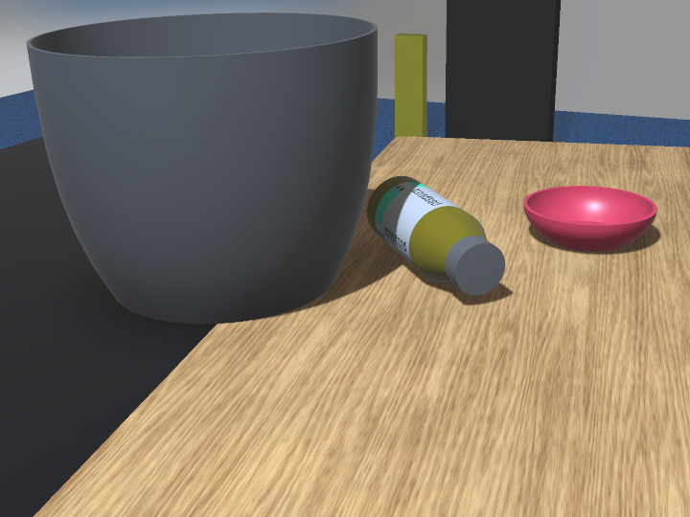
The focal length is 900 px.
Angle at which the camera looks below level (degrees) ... 21
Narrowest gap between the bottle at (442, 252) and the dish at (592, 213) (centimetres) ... 5.1
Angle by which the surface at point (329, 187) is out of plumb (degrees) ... 8
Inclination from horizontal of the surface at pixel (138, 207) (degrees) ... 82
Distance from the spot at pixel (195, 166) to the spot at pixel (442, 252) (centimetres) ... 14.8
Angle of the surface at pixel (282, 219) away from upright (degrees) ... 12
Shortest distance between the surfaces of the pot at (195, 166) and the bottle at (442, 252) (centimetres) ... 1.9
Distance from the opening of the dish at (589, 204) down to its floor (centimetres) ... 2.1
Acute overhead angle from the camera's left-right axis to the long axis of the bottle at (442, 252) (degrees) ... 71
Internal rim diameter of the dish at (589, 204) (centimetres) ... 7.9
